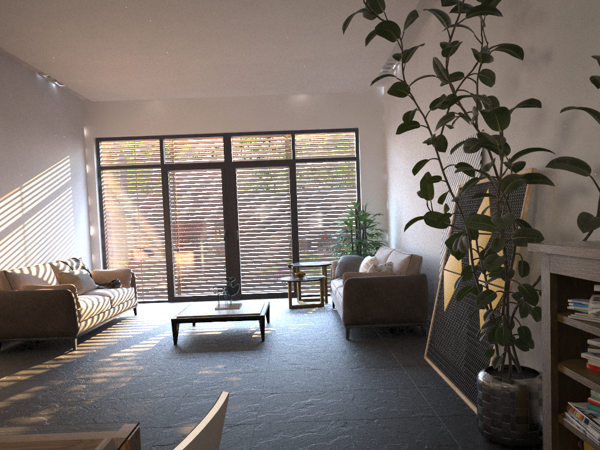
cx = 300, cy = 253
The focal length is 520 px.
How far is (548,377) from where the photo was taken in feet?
7.99

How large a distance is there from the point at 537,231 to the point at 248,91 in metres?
6.50

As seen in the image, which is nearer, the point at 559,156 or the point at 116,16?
the point at 559,156

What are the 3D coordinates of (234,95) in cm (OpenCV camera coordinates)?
(-106, -257, 844)

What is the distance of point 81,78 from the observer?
23.6 feet

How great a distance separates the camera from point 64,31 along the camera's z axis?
18.0 ft

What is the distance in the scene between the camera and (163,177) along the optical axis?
9.01 meters

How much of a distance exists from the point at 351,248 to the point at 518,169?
5.49 meters

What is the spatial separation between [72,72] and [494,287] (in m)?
6.10

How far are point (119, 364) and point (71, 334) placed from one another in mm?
1018

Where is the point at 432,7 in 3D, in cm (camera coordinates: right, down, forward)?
(141, -262, 553)

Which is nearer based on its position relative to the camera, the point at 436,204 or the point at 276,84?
the point at 436,204

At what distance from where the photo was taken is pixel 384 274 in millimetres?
5816

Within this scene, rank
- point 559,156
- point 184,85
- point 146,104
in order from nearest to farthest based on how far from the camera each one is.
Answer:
1. point 559,156
2. point 184,85
3. point 146,104

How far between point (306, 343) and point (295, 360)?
27.0 inches

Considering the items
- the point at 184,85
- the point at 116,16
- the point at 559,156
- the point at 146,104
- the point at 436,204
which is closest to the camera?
the point at 559,156

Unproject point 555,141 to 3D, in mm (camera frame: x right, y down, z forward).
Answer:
(1533, -673, 3116)

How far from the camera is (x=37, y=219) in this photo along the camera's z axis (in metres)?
7.16

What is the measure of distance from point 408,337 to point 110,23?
4.56 metres

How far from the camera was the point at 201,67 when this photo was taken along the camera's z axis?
6.88 m

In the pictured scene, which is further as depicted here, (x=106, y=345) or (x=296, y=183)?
(x=296, y=183)

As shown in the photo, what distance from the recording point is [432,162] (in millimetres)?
5918

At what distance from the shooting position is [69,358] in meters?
5.38
